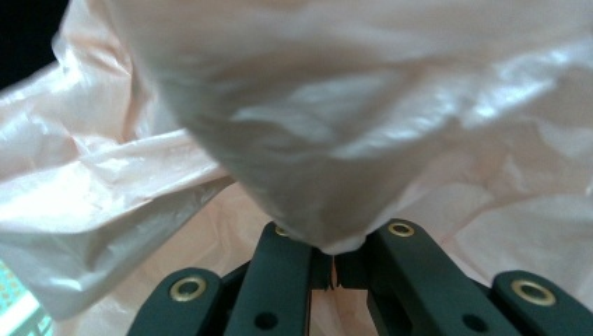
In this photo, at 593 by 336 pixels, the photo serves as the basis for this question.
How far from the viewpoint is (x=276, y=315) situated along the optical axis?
5.1 centimetres

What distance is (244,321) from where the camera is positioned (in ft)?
0.164

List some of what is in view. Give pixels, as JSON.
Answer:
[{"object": "bag", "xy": [336, 140]}]

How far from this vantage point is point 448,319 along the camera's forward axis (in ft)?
0.160

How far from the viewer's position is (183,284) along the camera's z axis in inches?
2.33

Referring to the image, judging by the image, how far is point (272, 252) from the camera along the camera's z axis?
0.067 metres
